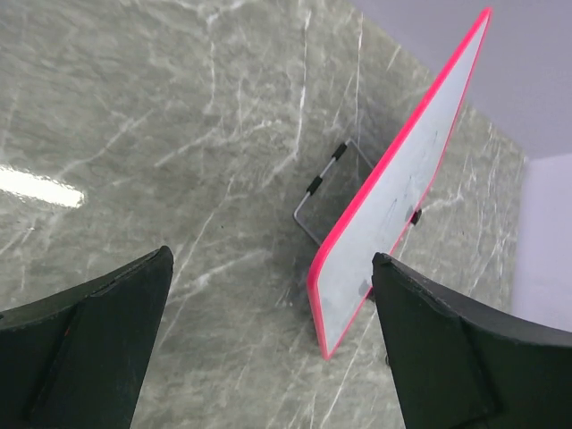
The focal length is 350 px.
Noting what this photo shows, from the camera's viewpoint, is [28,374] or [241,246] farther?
[241,246]

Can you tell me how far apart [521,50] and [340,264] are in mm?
528

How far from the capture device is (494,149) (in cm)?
74.9

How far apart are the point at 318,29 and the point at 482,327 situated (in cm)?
50.1

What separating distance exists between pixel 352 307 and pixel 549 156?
0.731m

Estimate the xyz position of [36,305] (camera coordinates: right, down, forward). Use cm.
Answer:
(-6.3, 2.2, 8.7)

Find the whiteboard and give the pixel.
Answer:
(402, 179)

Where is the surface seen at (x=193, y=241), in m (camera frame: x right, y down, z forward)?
(-0.097, 0.027, 0.374)

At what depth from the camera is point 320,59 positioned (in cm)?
48.3

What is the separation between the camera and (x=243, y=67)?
1.365ft

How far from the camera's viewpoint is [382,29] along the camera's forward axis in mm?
558

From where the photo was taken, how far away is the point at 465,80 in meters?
0.394

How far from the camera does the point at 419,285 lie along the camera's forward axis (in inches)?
4.04

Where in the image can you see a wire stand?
[314, 185]

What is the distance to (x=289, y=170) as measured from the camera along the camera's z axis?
446 millimetres

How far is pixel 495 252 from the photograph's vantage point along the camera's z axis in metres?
0.734

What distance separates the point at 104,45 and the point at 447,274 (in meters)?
0.617

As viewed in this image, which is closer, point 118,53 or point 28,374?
point 28,374

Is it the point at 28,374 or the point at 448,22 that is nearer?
the point at 28,374
